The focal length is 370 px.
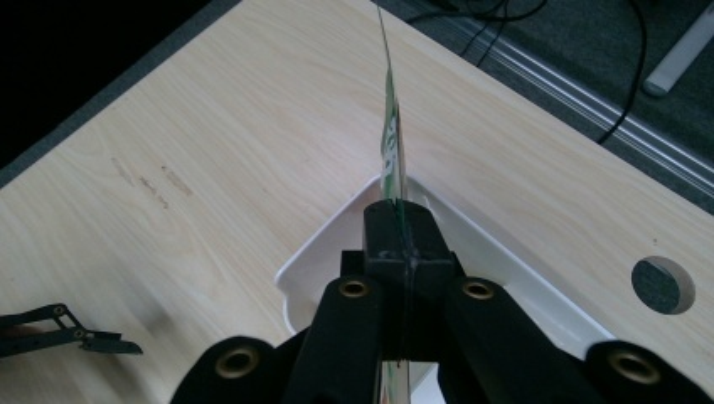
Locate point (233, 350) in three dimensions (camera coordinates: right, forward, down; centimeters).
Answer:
(-1.9, 5.7, 2.3)

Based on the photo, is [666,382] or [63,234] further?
[63,234]

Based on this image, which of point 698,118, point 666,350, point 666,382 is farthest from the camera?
point 698,118

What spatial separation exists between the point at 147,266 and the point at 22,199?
17.2cm

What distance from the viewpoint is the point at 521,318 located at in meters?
0.061

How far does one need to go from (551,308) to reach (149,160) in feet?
1.322

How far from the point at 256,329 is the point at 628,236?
0.345 metres

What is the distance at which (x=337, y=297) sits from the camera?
0.223ft

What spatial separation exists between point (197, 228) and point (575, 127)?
1.099 meters

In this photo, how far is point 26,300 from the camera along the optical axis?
35.2 cm

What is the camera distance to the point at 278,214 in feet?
1.181

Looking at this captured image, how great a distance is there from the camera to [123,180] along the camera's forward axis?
0.388m

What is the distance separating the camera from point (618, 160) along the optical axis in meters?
0.353

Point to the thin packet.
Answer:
(388,127)

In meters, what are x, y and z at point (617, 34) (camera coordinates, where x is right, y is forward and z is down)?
(0.847, 1.180, -0.544)

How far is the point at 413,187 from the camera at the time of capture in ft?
0.908

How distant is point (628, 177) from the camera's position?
34.7 centimetres

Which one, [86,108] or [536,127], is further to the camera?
[86,108]
